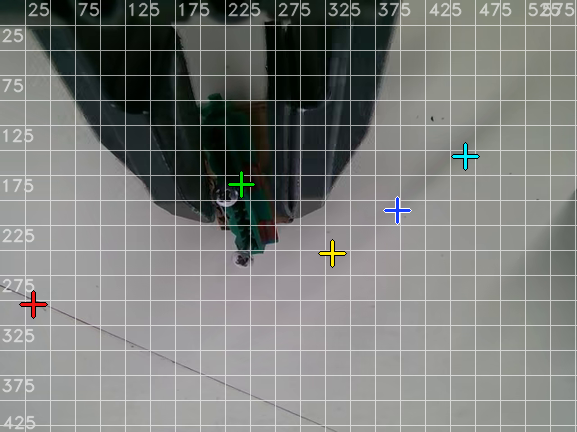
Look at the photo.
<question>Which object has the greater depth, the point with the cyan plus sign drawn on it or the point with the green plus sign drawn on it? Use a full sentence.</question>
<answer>Of the point with the cyan plus sign drawn on it and the point with the green plus sign drawn on it, the more distant from the viewpoint is the point with the cyan plus sign drawn on it.</answer>
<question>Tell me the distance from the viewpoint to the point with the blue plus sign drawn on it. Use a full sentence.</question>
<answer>The camera's distance to the point with the blue plus sign drawn on it comes out to 5.2 inches.</answer>
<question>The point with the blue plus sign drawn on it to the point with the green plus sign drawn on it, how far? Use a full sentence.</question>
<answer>Straight-line distance, the point with the blue plus sign drawn on it to the point with the green plus sign drawn on it: 2.5 inches.</answer>
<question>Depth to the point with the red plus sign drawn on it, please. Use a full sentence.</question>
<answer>The camera's distance to the point with the red plus sign drawn on it comes out to 6.3 inches.</answer>
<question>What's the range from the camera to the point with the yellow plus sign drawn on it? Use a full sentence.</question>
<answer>Looking through the camera, the point with the yellow plus sign drawn on it is about 5.6 inches away.</answer>
